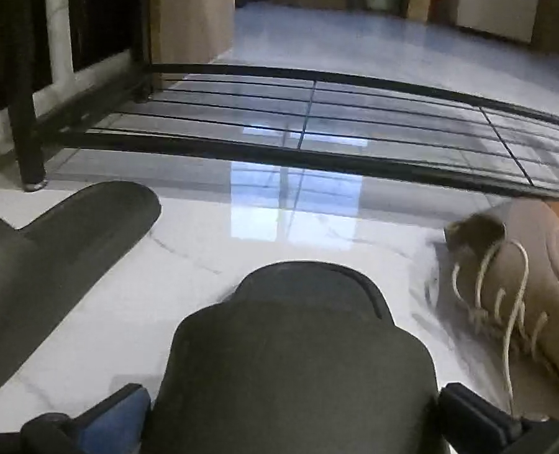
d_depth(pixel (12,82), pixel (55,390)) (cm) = 15.2
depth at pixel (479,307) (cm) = 23.7
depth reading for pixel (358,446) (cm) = 9.9
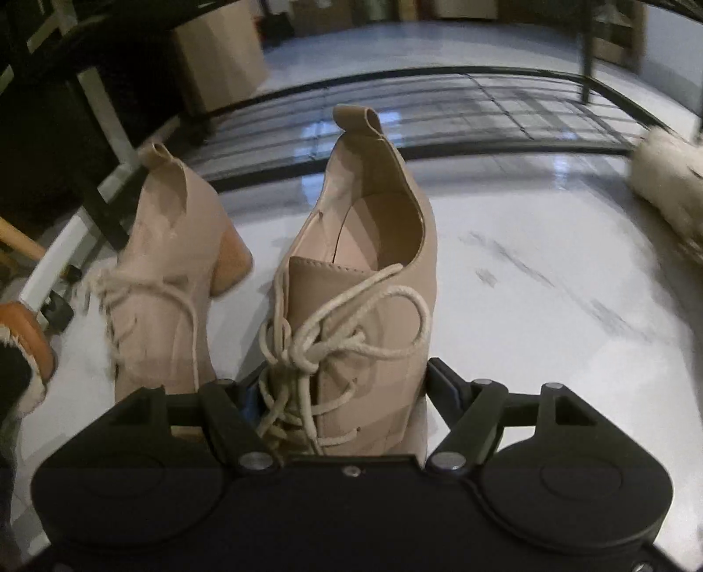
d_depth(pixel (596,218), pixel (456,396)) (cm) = 13.8
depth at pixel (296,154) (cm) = 39.9
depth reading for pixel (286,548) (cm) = 3.6
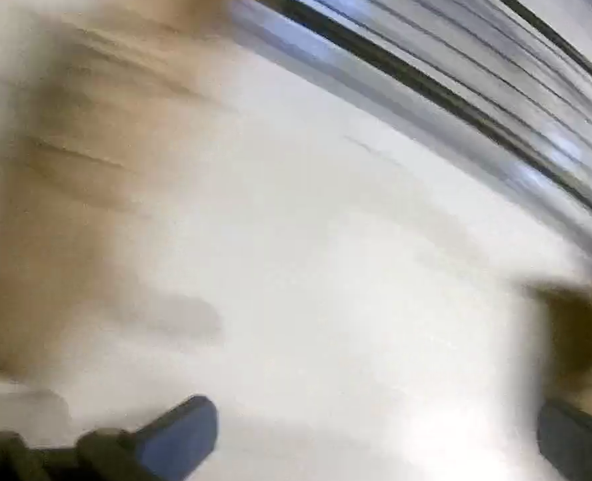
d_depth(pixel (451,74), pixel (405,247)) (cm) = 10.8
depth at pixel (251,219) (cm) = 26.1
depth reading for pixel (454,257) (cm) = 30.9
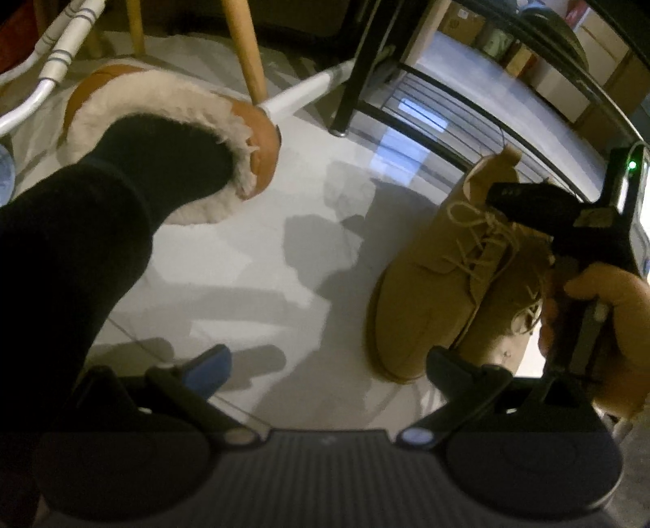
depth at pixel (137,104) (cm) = 16.5
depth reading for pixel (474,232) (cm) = 20.9
